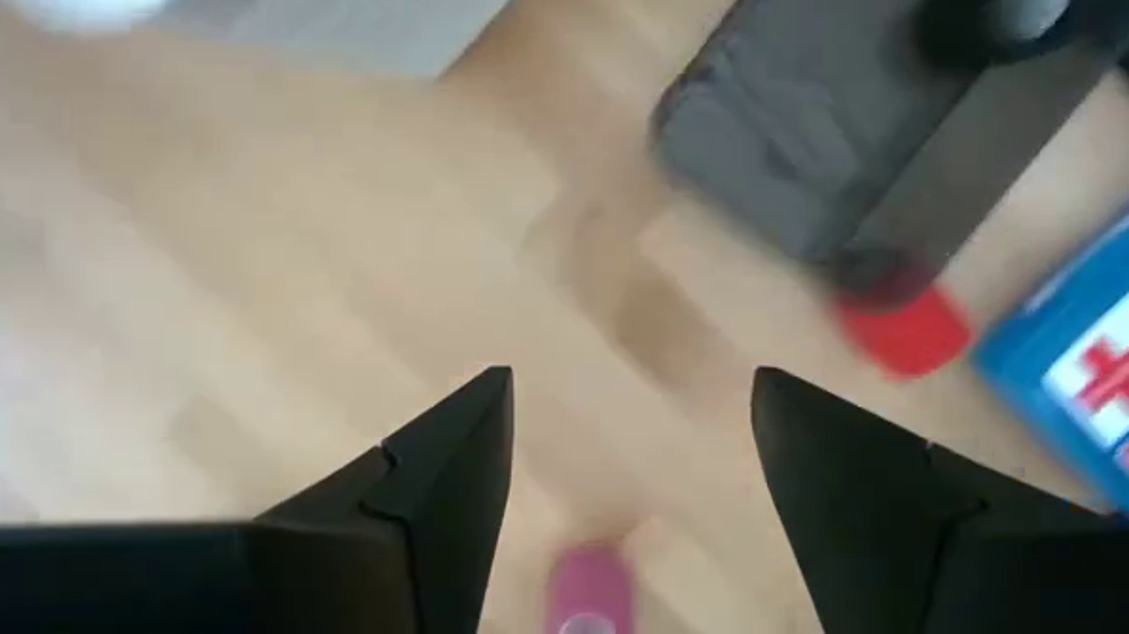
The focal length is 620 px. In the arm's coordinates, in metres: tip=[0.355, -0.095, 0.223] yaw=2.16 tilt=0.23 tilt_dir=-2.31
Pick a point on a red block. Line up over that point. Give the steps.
Red block: pixel (908, 324)
Where the gripper would land: (625, 265)
Gap right in the picture ≈ 0.141 m
Gap up in the picture ≈ -0.025 m
Picture right, in the arm's axes = (cos(yaw), sin(yaw)) = (cos(2.16), sin(2.16)) = (-0.556, 0.831)
Picture up, in the arm's axes = (-sin(yaw), cos(yaw)) = (-0.831, -0.556)
Move = gap right × picture right + gap up × picture up = 0.141 × (-0.556, 0.831) + (-0.025) × (-0.831, -0.556) = (-0.058, 0.131) m
Target = tip + move = (0.355, -0.095) + (-0.058, 0.131) = (0.297, 0.036) m
Length of the move = √((-0.058)² + 0.131²) = 0.143 m
Lined up before the move (within 0.02 m)? 0.143 ≥ 0.02, so no
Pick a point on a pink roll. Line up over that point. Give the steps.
Pink roll: pixel (590, 587)
Where the gripper would land: (625, 265)
Gap right in the picture ≈ -0.018 m
Gap up in the picture ≈ -0.171 m
Picture right, in the arm's axes = (cos(yaw), sin(yaw)) = (cos(2.16), sin(2.16)) = (-0.556, 0.831)
Picture up, in the arm's axes = (-sin(yaw), cos(yaw)) = (-0.831, -0.556)
Move = gap right × picture right + gap up × picture up = -0.018 × (-0.556, 0.831) + (-0.171) × (-0.831, -0.556) = (0.152, 0.080) m
Target = tip + move = (0.355, -0.095) + (0.152, 0.080) = (0.507, -0.015) m
Length of the move = √(0.152² + 0.080²) = 0.172 m
Lined up before the move (within 0.02 m)? 0.172 ≥ 0.02, so no
